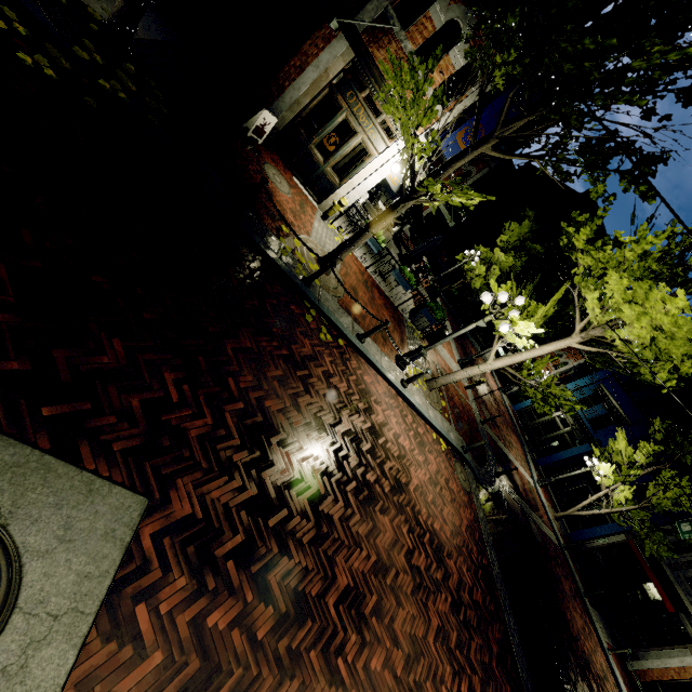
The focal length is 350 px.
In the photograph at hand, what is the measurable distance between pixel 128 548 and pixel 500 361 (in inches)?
385

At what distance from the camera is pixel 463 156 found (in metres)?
7.29

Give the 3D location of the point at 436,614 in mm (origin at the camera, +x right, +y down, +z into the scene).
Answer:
(1543, 4593, 5914)

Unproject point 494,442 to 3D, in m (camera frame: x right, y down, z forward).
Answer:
(7.16, 4.66, 16.67)

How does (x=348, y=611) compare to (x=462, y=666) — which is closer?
(x=348, y=611)

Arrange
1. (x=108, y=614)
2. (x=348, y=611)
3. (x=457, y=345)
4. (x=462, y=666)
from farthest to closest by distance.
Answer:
(x=457, y=345)
(x=462, y=666)
(x=348, y=611)
(x=108, y=614)

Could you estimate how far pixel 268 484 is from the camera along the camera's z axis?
430 cm

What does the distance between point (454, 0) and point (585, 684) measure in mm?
19113

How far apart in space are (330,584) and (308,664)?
831 mm

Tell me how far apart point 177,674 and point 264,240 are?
6.36 m

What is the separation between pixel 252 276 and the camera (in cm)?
627

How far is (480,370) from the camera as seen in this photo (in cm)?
1047

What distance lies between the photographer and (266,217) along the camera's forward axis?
300 inches

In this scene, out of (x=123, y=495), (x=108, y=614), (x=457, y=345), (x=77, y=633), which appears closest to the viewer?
(x=77, y=633)

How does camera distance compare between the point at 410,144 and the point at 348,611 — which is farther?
the point at 410,144

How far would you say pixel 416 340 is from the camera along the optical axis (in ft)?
43.5

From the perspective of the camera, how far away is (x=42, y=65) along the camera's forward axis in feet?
15.0

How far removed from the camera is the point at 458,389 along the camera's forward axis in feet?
49.8

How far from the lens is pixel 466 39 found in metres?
6.43

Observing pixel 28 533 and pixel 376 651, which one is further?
pixel 376 651

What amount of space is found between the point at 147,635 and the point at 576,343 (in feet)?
33.7

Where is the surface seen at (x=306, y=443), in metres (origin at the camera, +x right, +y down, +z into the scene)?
(-0.60, 1.49, 5.28)

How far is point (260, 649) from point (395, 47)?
11657 millimetres
